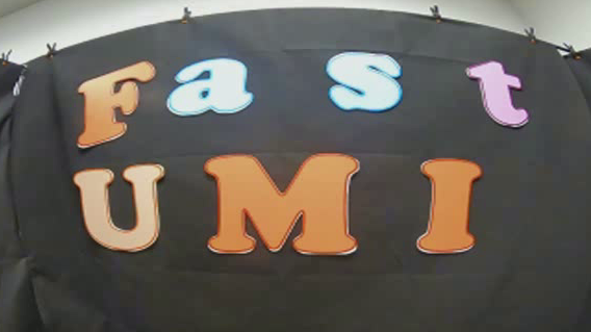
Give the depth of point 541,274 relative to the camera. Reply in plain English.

Approximately 782mm.

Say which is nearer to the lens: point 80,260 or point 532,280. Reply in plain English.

The nearer one is point 532,280.

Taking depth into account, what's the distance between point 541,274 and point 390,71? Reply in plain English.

Straight line: 806mm.

